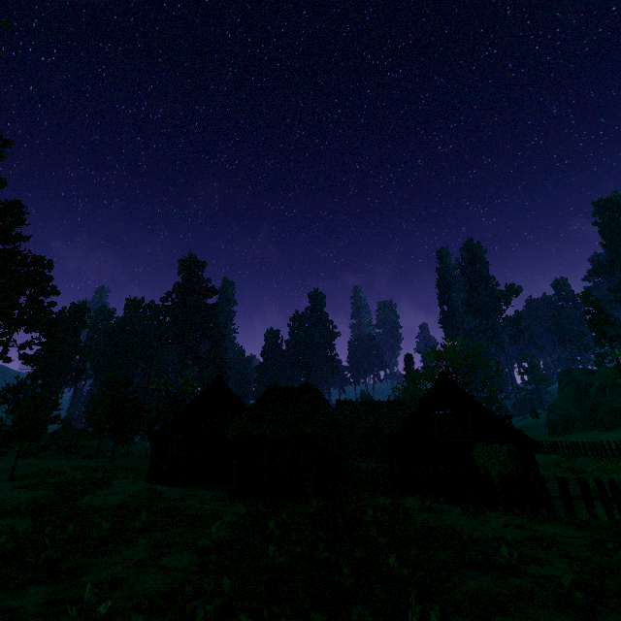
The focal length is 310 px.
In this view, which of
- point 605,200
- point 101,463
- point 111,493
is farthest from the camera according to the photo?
point 605,200

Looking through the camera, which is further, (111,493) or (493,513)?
(111,493)

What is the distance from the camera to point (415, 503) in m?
13.4

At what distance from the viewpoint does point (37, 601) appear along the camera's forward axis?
591 cm

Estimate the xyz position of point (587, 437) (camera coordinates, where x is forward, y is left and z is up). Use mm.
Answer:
(45281, -40399, -18466)

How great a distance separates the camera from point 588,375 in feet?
207

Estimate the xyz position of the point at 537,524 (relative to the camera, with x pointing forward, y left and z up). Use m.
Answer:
(9.91, -7.23, -6.83)

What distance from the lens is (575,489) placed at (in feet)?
73.6

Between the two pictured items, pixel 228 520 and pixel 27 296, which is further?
pixel 27 296

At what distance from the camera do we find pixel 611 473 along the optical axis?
76.6ft

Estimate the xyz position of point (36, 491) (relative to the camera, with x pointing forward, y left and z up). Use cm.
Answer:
(1533, 1353, -893)

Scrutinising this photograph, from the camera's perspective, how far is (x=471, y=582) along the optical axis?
656cm

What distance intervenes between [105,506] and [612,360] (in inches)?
3817

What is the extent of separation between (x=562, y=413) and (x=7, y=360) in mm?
96764

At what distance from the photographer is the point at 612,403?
48469mm

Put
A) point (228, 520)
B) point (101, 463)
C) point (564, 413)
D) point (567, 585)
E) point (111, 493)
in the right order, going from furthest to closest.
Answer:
point (564, 413), point (101, 463), point (111, 493), point (228, 520), point (567, 585)

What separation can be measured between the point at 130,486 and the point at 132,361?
218 ft

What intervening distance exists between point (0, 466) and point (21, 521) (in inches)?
1034

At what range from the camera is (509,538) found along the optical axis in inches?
349

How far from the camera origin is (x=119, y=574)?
704 centimetres

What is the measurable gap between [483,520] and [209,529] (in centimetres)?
931

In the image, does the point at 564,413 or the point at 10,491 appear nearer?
the point at 10,491

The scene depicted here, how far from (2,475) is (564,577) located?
3611 centimetres
